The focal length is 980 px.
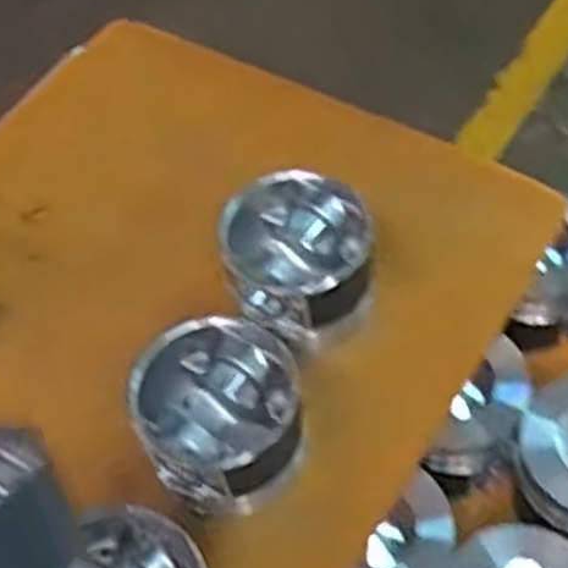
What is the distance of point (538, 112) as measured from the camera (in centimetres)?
184.6

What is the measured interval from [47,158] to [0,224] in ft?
0.387

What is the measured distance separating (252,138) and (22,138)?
0.747 ft

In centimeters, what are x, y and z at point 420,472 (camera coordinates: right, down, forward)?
(10.6, 14.5, 76.3)

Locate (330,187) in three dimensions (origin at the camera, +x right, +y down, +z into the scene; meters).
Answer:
(0.035, -0.074, 0.741)

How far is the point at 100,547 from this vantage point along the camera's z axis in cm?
62.7

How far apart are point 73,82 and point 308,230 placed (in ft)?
1.104

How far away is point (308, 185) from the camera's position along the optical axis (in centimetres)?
74.3

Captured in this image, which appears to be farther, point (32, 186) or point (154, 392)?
point (32, 186)

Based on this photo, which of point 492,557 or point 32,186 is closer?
point 492,557

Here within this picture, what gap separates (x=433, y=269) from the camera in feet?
2.722

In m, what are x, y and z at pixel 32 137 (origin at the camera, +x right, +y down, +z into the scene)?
(-0.246, -0.144, 0.959)

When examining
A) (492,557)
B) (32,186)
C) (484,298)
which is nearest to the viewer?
(492,557)

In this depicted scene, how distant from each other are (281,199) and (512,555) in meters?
0.309

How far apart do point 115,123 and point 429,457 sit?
45.8 centimetres

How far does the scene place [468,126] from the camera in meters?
1.802

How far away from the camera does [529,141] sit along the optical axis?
1.806 metres

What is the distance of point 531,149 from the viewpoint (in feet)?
5.898

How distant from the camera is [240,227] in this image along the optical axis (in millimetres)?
765

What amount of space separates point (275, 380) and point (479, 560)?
185mm

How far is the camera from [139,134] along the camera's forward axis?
0.979m

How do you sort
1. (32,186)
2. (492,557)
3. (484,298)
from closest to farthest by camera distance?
(492,557) < (484,298) < (32,186)
